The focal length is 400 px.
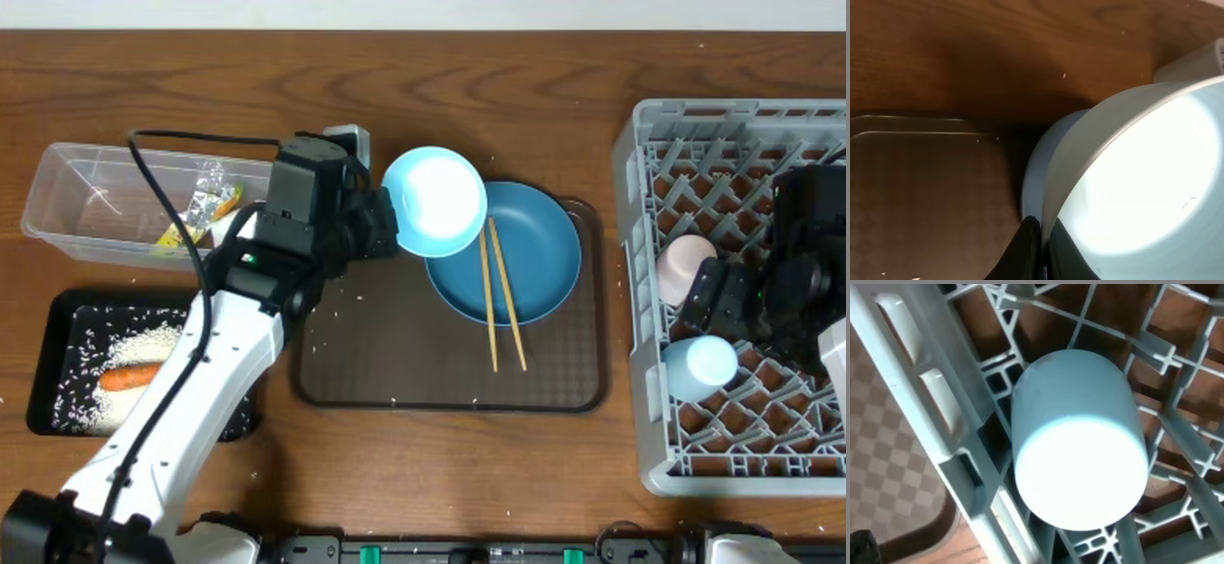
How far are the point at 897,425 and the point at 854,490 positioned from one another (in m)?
0.062

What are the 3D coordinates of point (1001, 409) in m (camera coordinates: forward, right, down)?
(0.258, -0.022, -0.010)

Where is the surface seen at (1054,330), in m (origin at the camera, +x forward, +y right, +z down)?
(0.251, 0.011, -0.059)

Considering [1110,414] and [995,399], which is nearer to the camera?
[1110,414]

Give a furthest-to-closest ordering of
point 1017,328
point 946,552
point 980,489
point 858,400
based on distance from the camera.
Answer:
point 946,552 → point 858,400 → point 1017,328 → point 980,489

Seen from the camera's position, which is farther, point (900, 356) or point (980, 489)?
point (980, 489)

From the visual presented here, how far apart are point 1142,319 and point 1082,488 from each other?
13.0 cm

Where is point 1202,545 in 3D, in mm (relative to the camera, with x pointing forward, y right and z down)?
(272, 115, 85)

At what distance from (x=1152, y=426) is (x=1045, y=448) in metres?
0.120

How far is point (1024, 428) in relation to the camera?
0.179m

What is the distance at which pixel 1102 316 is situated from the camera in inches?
9.80

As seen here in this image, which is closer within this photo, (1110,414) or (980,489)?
(1110,414)

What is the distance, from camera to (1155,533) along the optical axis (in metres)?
0.293

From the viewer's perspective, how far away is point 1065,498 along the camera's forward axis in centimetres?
17.1

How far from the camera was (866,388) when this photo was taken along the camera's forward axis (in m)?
0.273

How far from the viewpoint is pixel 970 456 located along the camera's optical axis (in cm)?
20.2

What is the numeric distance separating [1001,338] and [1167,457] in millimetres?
137

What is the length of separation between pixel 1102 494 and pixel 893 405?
168 millimetres

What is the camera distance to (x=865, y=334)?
0.540 ft

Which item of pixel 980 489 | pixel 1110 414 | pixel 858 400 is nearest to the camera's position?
pixel 1110 414

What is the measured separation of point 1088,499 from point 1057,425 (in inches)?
1.38

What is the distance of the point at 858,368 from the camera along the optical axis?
27.0 centimetres

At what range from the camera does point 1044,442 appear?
166mm
